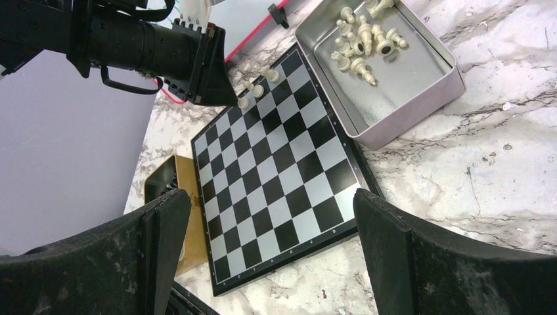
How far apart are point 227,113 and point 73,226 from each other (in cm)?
50.9

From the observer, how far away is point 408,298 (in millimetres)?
86

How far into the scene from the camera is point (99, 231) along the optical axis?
0.09 metres

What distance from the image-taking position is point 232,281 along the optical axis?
39.2cm

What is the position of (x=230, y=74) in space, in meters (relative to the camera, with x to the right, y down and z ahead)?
(-0.095, -0.161, 0.542)

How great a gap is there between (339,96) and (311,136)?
0.205 feet

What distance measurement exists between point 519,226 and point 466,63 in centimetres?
15.8

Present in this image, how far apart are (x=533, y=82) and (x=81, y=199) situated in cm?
84.2

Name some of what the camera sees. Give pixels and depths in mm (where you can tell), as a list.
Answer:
- board (276,151): 393 mm
- silver tin (427,86)

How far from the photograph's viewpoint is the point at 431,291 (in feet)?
0.24

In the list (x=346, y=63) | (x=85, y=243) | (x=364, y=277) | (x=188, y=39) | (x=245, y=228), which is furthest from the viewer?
(x=245, y=228)

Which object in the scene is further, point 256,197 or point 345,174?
point 256,197

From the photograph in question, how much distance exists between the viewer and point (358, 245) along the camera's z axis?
30.6 cm

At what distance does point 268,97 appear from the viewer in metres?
0.43

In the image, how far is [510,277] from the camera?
0.05 metres

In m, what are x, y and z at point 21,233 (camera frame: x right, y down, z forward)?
(-0.558, 0.162, 0.608)

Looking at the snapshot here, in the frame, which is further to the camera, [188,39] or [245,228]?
[245,228]

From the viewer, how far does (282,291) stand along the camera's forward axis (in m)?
0.35
